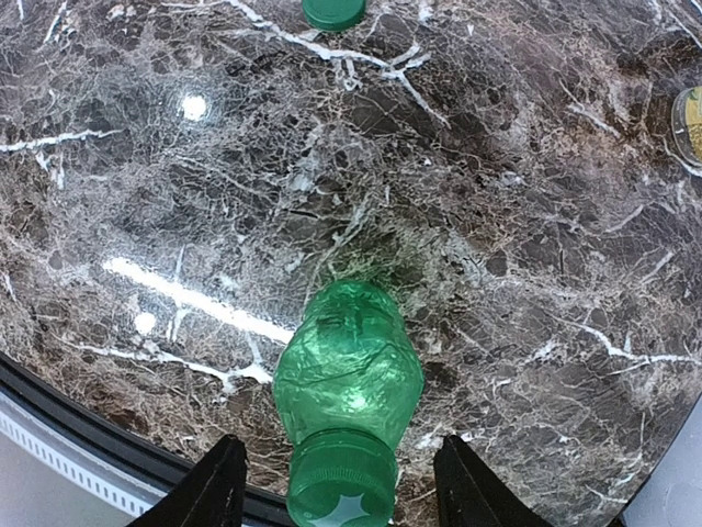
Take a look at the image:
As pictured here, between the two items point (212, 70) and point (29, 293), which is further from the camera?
point (29, 293)

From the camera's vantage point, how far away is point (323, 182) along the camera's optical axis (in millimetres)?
225

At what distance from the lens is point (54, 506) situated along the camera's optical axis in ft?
1.014

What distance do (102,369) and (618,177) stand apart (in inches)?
16.72

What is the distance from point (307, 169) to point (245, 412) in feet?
0.586

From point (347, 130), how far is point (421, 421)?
206 mm

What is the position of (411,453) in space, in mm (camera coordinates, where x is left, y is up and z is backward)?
(-55, -145, -261)

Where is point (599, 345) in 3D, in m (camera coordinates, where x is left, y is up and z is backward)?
(-0.199, -0.062, -0.238)

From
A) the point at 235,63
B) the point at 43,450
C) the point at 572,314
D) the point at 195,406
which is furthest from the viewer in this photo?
the point at 43,450

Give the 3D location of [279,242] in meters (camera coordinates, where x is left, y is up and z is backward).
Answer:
(0.039, 0.014, -0.233)

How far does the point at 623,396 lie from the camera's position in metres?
0.246

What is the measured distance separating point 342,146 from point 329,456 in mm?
176

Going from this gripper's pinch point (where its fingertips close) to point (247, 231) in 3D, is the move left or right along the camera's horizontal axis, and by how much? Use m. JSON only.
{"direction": "left", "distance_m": 0.060}

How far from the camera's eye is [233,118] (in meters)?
0.218

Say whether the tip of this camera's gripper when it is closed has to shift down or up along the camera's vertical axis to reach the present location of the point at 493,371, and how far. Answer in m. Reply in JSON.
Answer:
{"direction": "down", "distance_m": 0.024}

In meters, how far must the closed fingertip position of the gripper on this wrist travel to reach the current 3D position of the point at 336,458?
0.002

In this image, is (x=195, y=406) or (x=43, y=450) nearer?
(x=195, y=406)

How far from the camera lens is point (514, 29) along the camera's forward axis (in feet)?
0.647

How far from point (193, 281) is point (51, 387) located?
0.206m

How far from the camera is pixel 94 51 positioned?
21.0cm

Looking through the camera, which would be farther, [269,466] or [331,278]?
[269,466]

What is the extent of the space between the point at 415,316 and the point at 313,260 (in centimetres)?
7.5

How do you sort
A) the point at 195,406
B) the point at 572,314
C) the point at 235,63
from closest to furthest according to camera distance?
1. the point at 235,63
2. the point at 572,314
3. the point at 195,406

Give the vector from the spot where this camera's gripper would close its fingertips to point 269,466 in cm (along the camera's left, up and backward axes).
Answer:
(5.8, -10.9, -17.5)

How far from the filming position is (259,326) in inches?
9.63

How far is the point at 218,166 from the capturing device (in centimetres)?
22.5

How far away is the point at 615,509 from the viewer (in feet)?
0.901
